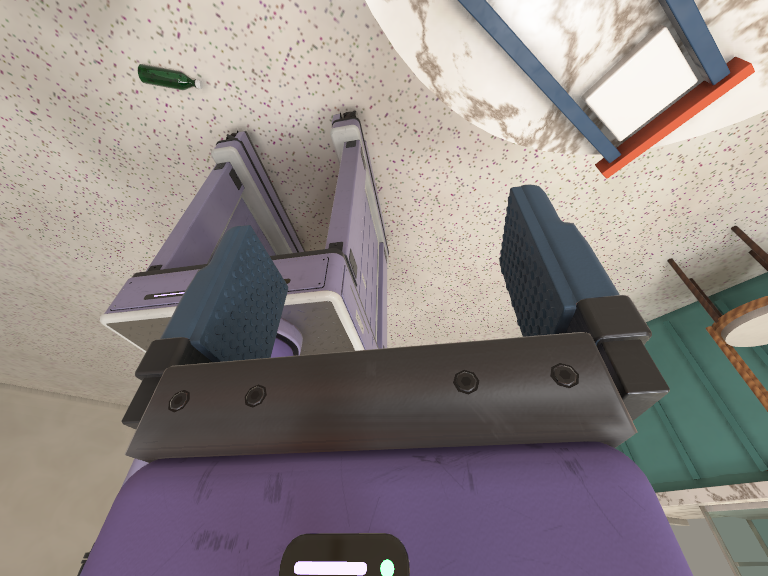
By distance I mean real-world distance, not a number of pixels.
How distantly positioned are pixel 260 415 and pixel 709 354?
2917 millimetres

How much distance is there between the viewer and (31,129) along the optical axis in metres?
1.34

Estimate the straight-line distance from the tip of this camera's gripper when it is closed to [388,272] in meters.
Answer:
1.87

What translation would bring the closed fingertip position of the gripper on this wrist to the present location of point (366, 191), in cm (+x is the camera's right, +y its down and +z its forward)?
(-7.1, -37.8, 118.6)

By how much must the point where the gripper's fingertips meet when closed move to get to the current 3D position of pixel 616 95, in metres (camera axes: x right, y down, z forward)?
(0.378, -0.294, 0.390)

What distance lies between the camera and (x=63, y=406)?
3.52 m

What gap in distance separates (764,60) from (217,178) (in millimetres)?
1359

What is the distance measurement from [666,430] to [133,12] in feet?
11.08

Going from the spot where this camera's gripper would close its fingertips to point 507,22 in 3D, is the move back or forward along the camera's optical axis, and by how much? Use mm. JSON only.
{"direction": "forward", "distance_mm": 335}

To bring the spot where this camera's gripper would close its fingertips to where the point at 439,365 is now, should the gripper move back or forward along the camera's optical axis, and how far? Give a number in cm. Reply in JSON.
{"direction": "back", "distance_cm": 6.6}

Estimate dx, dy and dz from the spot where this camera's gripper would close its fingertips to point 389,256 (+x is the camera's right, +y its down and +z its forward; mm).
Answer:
(33, -168, 1763)

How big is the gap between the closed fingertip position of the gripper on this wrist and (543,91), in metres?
0.55

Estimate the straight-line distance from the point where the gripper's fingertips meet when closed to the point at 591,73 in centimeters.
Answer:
60.4

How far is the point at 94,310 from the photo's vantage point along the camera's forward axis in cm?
233.5

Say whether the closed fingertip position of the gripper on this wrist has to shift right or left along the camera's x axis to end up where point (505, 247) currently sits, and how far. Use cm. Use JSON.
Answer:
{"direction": "right", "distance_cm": 4.7}

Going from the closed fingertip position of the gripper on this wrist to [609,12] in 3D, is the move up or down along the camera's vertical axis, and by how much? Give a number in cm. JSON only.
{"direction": "up", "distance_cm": 37.4}

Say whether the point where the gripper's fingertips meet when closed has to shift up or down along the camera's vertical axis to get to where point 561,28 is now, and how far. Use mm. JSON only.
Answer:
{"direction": "up", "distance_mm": 363}

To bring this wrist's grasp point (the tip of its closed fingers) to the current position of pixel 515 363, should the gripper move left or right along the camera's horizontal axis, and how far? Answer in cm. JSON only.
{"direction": "right", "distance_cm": 2.6}

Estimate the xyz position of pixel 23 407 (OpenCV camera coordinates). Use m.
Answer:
(-3.757, 1.245, 3.344)

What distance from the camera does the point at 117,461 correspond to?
139.40 inches
